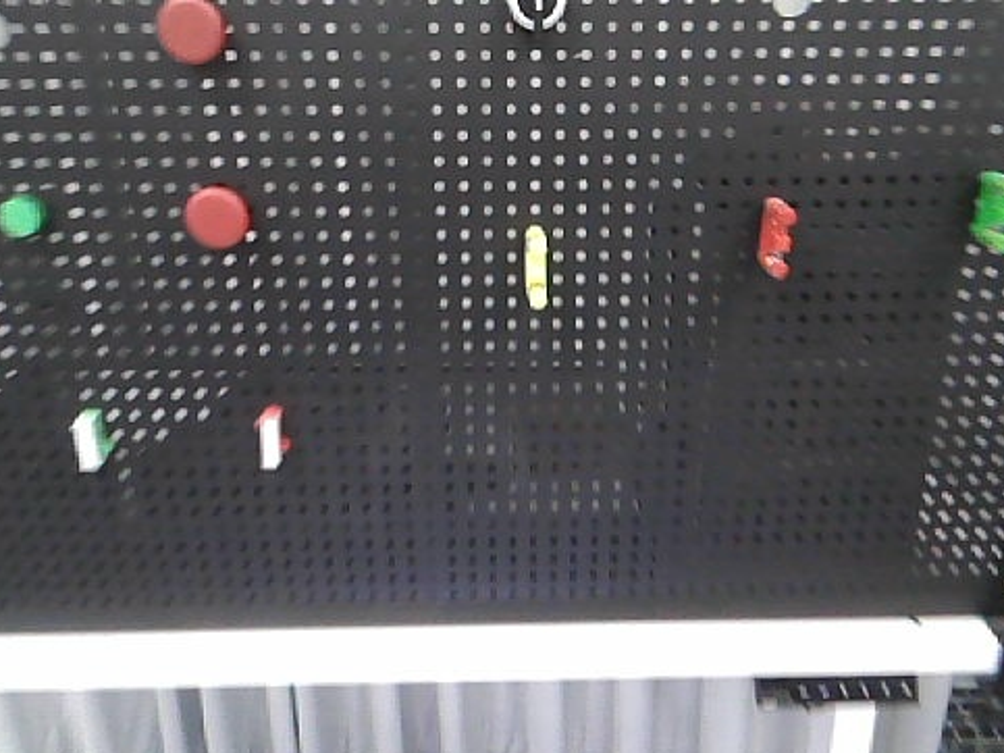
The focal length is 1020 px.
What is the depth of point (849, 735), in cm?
118.6
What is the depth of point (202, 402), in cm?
74.2
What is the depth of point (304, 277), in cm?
70.2
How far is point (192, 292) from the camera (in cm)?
70.7
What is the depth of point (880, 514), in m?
0.798
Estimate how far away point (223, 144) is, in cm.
66.5
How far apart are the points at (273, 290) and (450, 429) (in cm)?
15.9
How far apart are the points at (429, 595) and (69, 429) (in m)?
0.298
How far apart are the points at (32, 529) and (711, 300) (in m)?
0.544
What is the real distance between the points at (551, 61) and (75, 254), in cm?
34.5
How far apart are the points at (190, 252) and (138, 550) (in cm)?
24.4
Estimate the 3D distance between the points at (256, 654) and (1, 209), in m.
0.368
